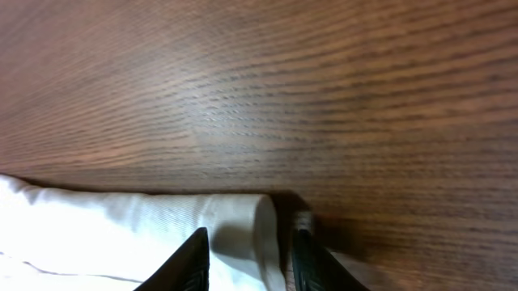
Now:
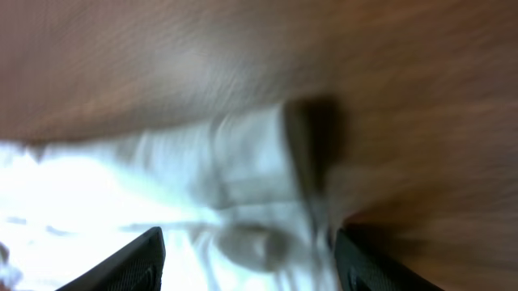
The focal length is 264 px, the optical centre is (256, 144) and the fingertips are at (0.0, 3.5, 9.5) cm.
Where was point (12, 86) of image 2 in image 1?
[17, 125]
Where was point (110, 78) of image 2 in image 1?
[110, 138]
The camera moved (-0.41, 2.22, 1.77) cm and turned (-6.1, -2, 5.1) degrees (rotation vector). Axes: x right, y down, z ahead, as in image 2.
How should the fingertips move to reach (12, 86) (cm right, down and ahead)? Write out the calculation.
In image 1: (17, 125)
Lens distortion: small
Corrected for the turn = (17, 125) rotated by (6.1, 2, -5.1) degrees = (29, 118)
Shift in y = 118 - 86 = 32 px
Pixels from centre = 118 - 144 = -26 px
Depth = (focal length · move down - pixels from centre · move ahead) / shift = (264 · 2.22 - (-26) · 1.77) / 32 = (586.08 - (-46.02)) / 32 = 632.1 / 32 = 19.8 cm
Right of the camera ≈ -18.6 cm
Down from the camera ≈ -4.5 cm
From the fingertips = (right, down, depth) - fingertips = (-18.6, -4.5, 19.8) - (0.0, 3.5, 9.5) = (-18.6, -8.0, 10.3) cm
Between the fingers? no
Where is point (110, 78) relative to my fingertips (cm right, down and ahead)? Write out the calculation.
In image 1: (110, 138)
Lens distortion: small
Corrected for the turn = (110, 138) rotated by (6.1, 2, -5.1) degrees = (120, 123)
Shift in y = 123 - 78 = 45 px
Pixels from centre = 123 - 144 = -21 px
Depth = (focal length · move down - pixels from centre · move ahead) / shift = (264 · 2.22 - (-21) · 1.77) / 45 = (586.08 - (-37.17)) / 45 = 623.25 / 45 = 13.8 cm
Right of the camera = (x - centre x) · depth / focal length = (110 - 256) · 13.8 / 264 = -7.6 cm
Down from the camera = (y - centre y) · depth / focal length = (78 - 144) · 13.8 / 264 = -3.5 cm
From the fingertips = (right, down, depth) - fingertips = (-7.6, -3.5, 13.8) - (0.0, 3.5, 9.5) = (-7.6, -7.0, 4.3) cm
Between the fingers? no
